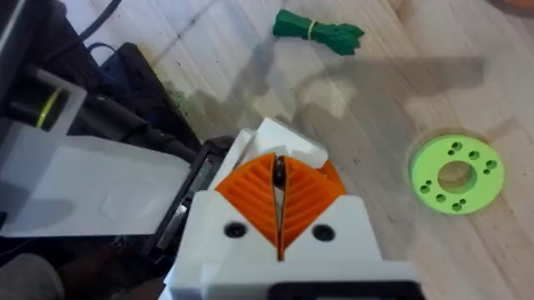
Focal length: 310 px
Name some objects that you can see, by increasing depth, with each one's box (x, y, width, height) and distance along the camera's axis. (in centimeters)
green bundle: [273, 9, 92, 46]; 32.5 cm
green plastic ring: [410, 135, 94, 79]; 32.8 cm

